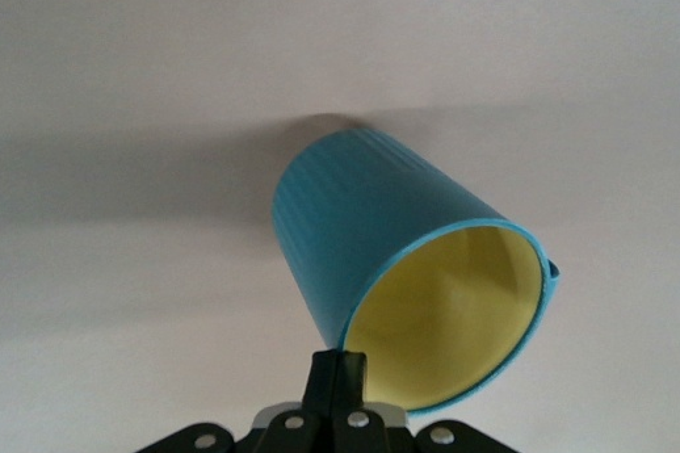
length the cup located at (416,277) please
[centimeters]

Estimated 12.0 cm.

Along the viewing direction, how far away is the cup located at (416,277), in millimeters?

Close to 229 mm.

